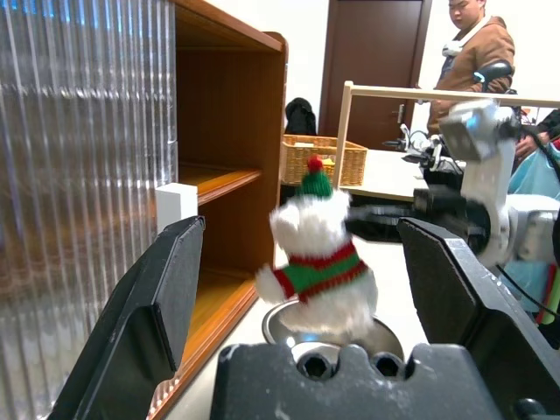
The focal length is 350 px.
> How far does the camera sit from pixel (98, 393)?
5.7 centimeters.
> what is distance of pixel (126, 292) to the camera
7.1 centimeters.
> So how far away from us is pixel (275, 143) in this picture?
47.5 centimeters.
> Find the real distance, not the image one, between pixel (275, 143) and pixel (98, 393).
43.6 centimeters.
